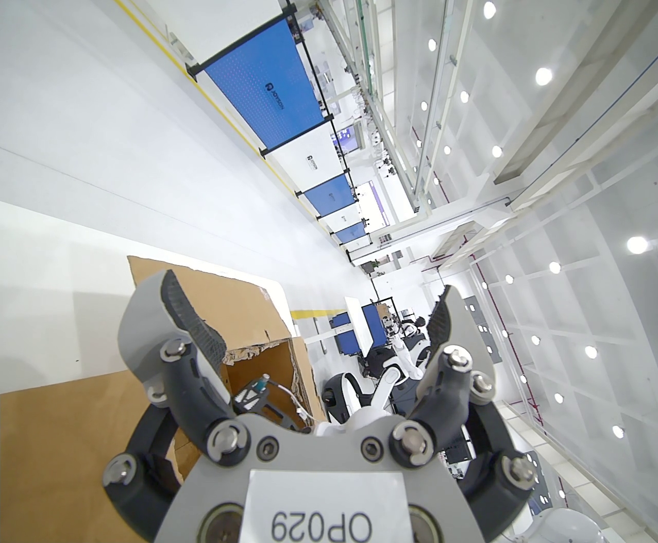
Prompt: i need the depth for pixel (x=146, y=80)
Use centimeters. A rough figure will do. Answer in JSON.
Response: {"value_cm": 162}

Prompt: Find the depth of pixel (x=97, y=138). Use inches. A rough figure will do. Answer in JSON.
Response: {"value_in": 44}

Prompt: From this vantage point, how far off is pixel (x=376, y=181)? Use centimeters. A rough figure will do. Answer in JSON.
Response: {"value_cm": 749}

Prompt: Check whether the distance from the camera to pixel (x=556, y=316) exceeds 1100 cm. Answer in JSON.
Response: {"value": false}

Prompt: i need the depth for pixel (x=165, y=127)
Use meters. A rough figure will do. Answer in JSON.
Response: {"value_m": 1.68}

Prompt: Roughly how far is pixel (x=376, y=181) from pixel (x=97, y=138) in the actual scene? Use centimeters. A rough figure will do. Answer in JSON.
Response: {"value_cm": 717}

